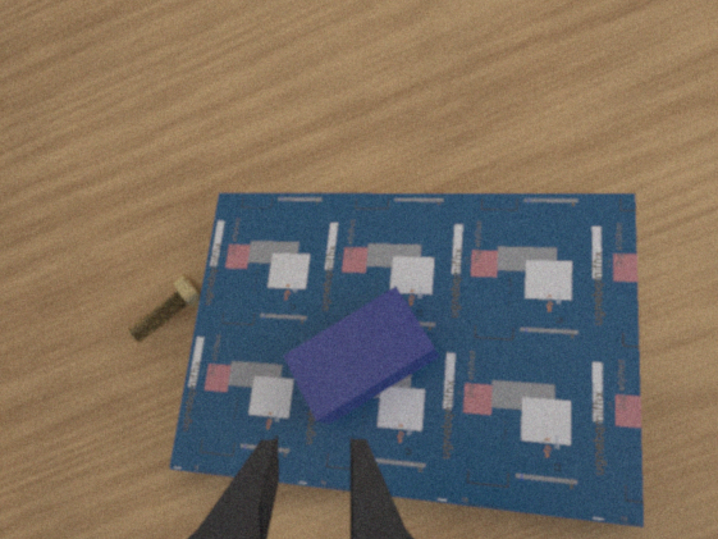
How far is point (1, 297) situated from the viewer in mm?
372

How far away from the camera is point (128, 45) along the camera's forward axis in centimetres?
40.9

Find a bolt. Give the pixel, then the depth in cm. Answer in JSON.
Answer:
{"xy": [168, 309], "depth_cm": 33.1}

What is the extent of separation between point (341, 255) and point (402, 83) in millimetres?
108

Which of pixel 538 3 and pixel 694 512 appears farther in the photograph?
pixel 538 3

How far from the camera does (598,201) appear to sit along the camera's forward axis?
0.29 metres

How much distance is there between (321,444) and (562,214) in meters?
0.15

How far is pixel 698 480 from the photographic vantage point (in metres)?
0.27

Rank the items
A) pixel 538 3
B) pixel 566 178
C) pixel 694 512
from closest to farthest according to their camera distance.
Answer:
pixel 694 512
pixel 566 178
pixel 538 3

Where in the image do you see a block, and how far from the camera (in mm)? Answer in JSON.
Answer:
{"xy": [360, 356], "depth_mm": 277}

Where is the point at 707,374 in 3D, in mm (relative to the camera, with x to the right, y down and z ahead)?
(148, 45, 277)

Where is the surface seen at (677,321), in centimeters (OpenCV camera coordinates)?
(14.0, 2.3, 28.6)

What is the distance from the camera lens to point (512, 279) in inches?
11.52

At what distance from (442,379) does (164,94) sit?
0.794 feet

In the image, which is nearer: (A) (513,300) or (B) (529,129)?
(A) (513,300)

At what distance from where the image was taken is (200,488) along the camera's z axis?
1.022 feet

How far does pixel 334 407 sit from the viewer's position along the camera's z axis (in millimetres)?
273

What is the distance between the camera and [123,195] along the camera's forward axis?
1.227 feet

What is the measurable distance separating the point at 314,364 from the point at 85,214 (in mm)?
185

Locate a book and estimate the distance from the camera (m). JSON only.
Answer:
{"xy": [492, 323], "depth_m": 0.289}
